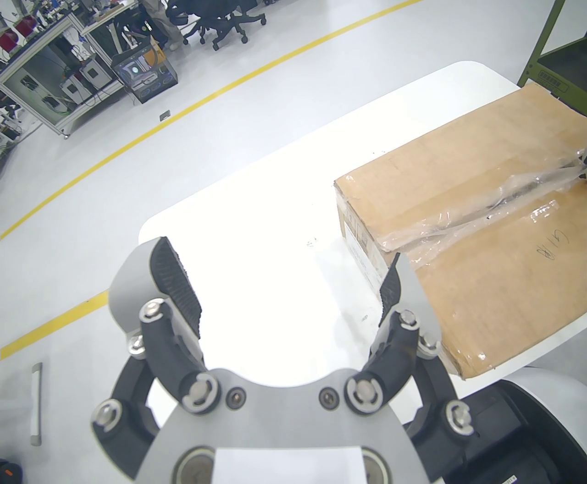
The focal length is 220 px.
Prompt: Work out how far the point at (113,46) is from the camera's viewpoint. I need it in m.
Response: Roughly 2.06 meters

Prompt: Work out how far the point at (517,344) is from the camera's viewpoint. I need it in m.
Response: Roughly 0.17 meters

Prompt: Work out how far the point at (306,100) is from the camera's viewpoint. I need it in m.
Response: Roughly 1.60 meters

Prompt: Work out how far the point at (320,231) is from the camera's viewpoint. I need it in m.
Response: Roughly 0.44 meters

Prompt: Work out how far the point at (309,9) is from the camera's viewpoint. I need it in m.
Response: Roughly 2.26 meters

